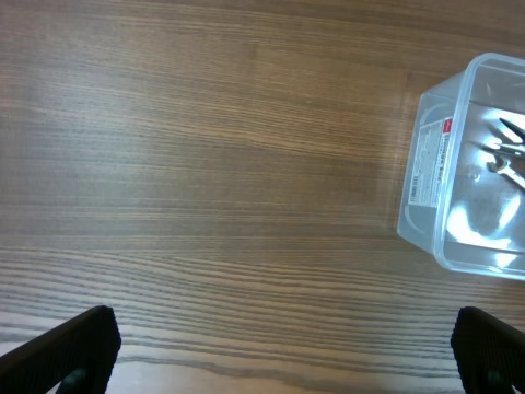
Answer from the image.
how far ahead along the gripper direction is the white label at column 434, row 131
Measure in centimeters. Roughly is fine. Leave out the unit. 26
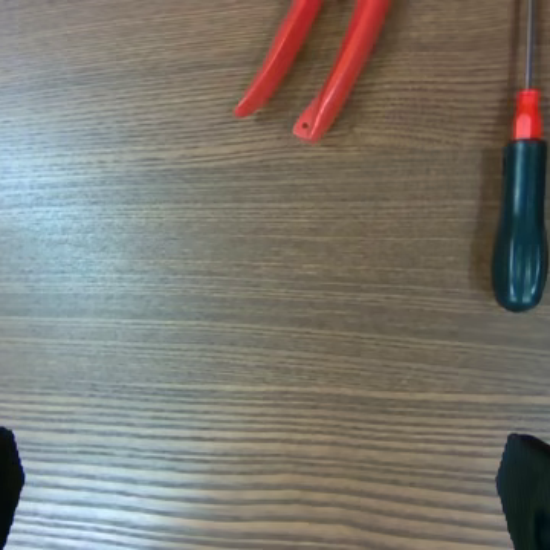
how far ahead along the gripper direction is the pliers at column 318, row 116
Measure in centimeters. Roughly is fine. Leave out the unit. 17
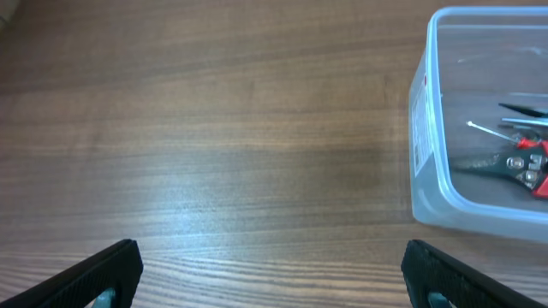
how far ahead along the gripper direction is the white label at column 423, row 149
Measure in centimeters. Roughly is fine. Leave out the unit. 15
